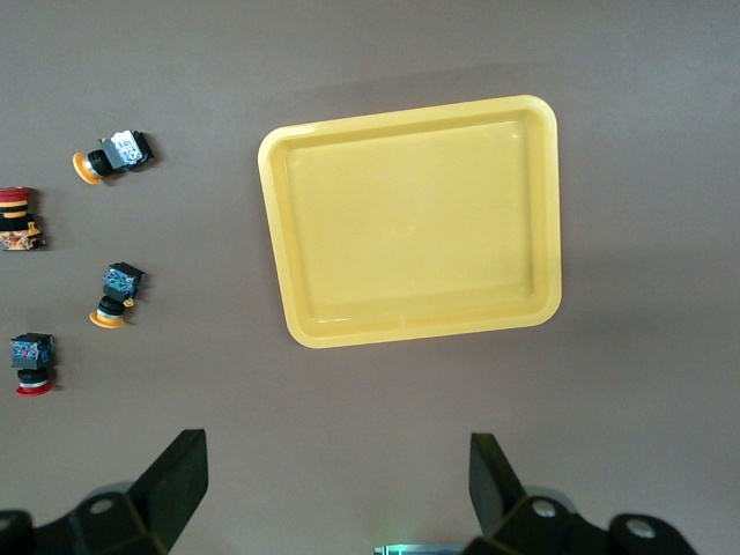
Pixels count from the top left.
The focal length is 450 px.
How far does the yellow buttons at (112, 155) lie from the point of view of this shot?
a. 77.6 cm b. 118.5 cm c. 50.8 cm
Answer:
c. 50.8 cm
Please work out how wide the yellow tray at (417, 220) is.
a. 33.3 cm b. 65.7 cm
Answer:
a. 33.3 cm
